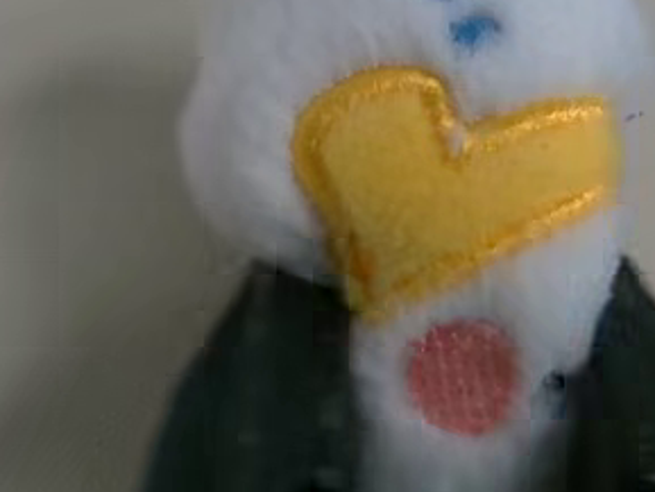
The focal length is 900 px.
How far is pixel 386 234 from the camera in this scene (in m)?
0.068

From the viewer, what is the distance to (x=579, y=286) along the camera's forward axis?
6.8cm

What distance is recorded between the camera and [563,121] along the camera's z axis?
70 millimetres

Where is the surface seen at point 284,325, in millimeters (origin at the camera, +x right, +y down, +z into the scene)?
(-3, 6, 71)

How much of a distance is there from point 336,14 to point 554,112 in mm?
19

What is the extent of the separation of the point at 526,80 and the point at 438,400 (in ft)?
0.085

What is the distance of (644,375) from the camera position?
67 mm

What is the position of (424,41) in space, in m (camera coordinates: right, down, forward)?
(0.008, -0.016, 0.071)

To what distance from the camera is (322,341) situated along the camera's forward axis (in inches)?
2.74

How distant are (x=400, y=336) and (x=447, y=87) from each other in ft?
0.065

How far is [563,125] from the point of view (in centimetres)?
6.9

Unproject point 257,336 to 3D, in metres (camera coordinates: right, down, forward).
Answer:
(-0.005, 0.007, 0.070)

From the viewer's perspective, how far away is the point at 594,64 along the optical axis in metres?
0.074

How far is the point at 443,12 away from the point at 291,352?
1.16 inches

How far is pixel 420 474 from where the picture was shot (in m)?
0.069

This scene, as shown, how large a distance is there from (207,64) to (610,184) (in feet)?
0.116

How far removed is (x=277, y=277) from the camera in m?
0.076
